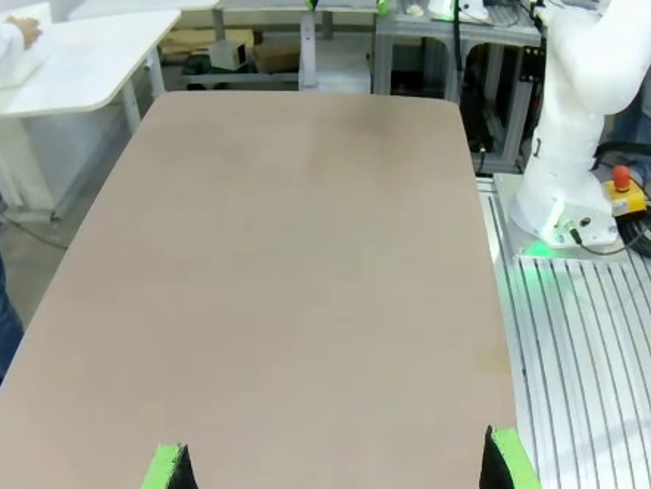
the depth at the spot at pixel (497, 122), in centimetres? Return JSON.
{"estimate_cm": 225.7}
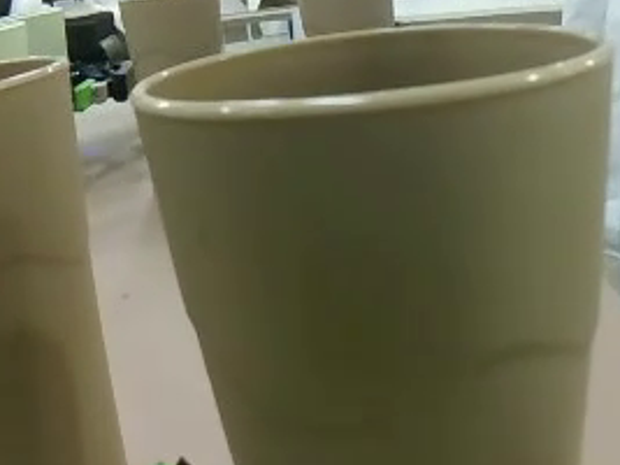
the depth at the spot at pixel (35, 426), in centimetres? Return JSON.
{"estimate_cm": 21.9}
